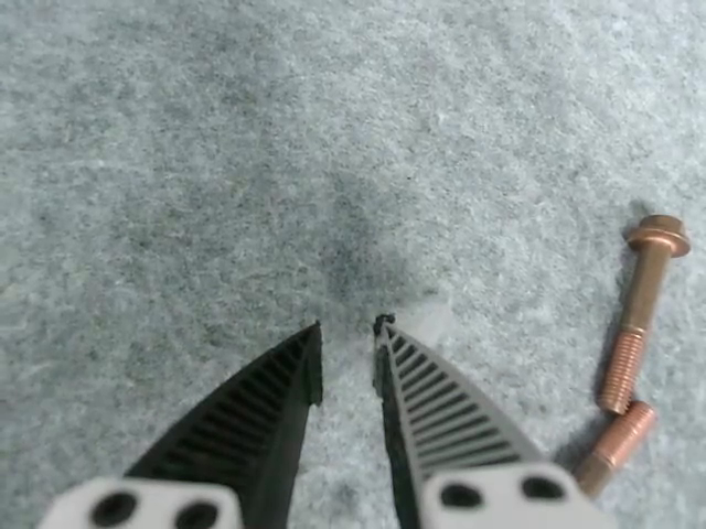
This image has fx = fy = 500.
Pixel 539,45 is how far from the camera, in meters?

0.198 meters

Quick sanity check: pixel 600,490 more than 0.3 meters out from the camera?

no

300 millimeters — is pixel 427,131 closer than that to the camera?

yes

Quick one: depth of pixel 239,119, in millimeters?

159 millimeters

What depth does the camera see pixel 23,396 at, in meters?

0.127 meters

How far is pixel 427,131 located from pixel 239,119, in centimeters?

6.4 centimeters

